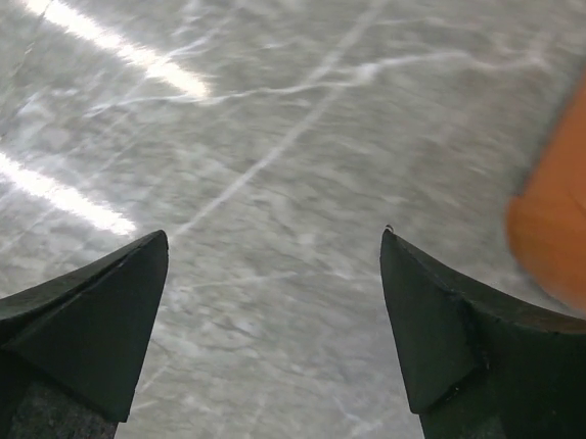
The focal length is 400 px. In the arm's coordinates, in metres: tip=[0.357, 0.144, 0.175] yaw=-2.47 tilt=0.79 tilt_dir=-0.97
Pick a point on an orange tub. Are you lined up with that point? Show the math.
Orange tub: pixel (556, 220)
Where the gripper would land if lowered straight down: (266, 196)
Error right in the picture ≈ 0.195 m
Error up in the picture ≈ -0.010 m
Picture right, in the arm's axes = (cos(yaw), sin(yaw)) = (cos(-2.47), sin(-2.47)) = (-0.783, -0.622)
Picture up, in the arm's axes = (-sin(yaw), cos(yaw)) = (0.622, -0.783)
Move = error right * picture right + error up * picture up = 0.195 * (-0.783, -0.622) + (-0.010) * (0.622, -0.783) = (-0.159, -0.113) m
Goal = tip + move = (0.357, 0.144) + (-0.159, -0.113) = (0.198, 0.031) m
Length of the move = sqrt((-0.159)^2 + (-0.113)^2) = 0.195 m
Lined up (within 0.02 m)? 0.195 >= 0.02, so no
